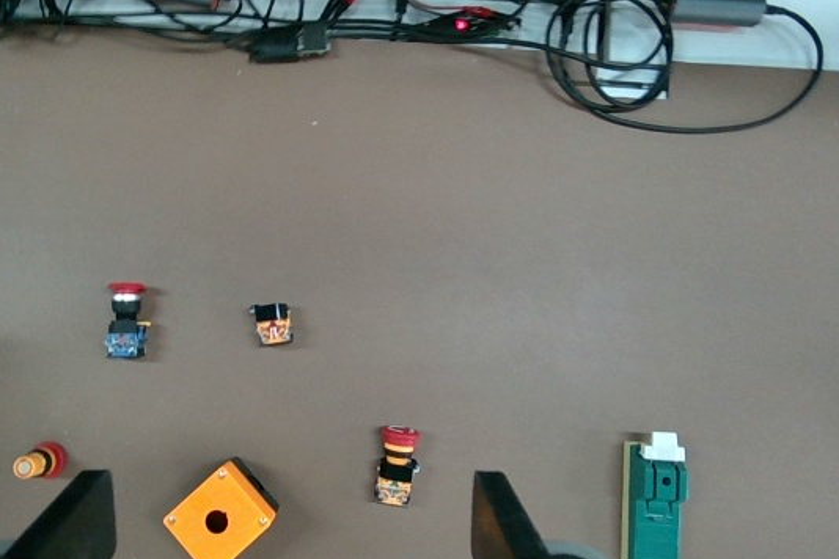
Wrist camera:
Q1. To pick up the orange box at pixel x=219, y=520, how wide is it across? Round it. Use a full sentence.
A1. Side to side, the width of the orange box at pixel x=219, y=520 is about 9 centimetres.

